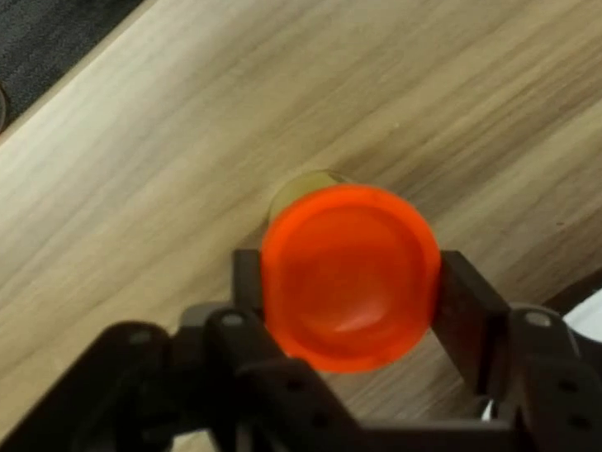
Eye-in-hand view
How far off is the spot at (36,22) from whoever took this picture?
About 119 centimeters
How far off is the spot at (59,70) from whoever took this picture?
About 122 centimeters
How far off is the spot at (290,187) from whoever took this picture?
About 21 centimeters
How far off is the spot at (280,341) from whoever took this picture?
About 16 centimeters
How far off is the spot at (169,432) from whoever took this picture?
About 12 centimeters
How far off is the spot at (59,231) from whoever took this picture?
About 21 centimeters
